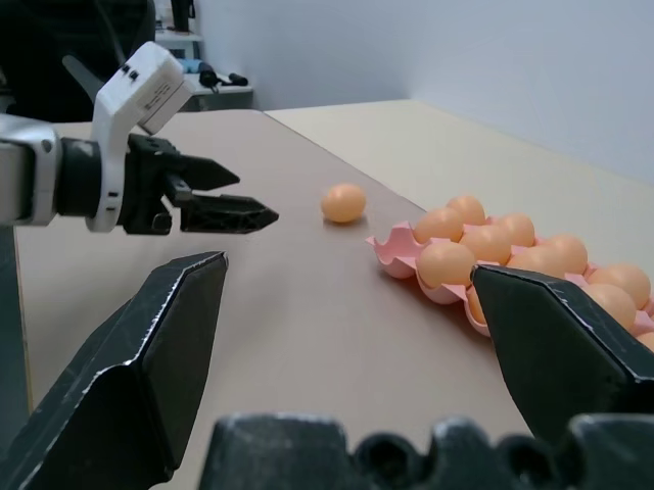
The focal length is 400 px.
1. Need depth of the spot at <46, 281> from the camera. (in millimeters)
I'd estimate 307 mm.
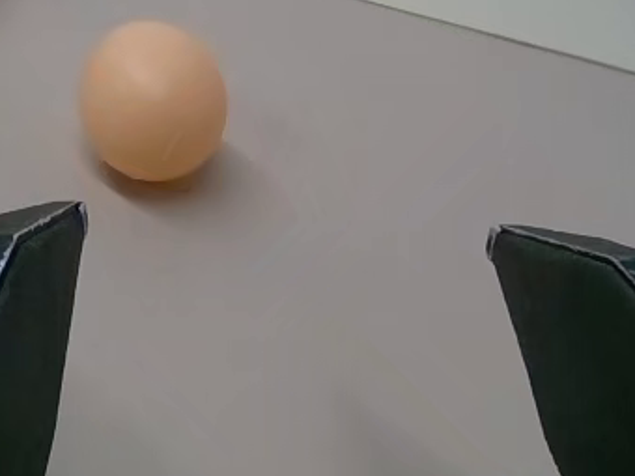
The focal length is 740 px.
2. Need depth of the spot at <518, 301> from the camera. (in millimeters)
I'd estimate 101 mm.
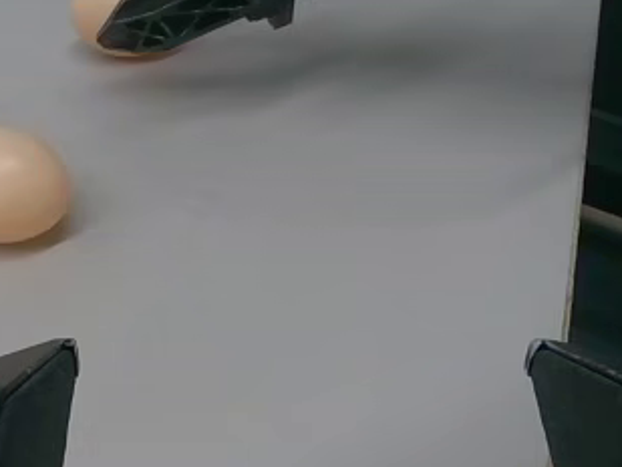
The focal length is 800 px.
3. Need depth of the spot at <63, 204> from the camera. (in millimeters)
I'd estimate 265 mm.
